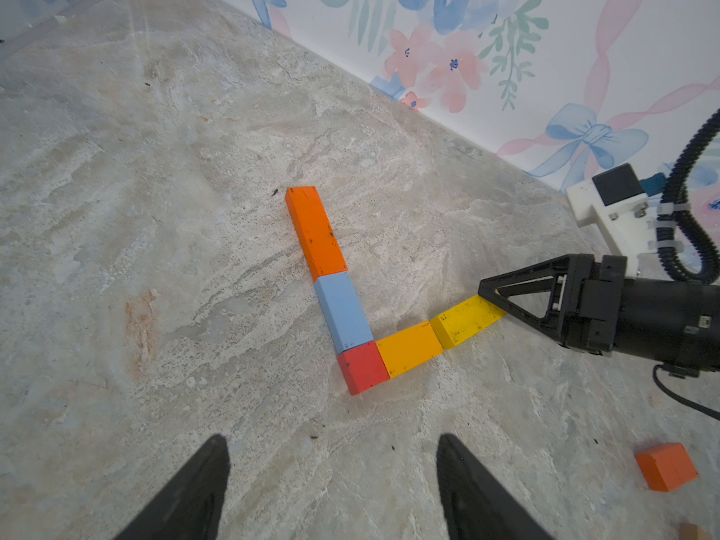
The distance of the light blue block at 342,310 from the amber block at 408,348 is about 6.3 cm.
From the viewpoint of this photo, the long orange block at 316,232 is 26.7 cm away.
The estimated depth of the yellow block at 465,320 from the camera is 29.7 cm.
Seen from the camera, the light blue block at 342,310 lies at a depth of 24.4 cm.
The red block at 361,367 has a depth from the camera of 23.0 cm.
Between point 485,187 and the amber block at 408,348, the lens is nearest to the amber block at 408,348.
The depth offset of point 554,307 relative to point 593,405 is -7.6 cm.
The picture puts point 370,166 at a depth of 36.1 cm.
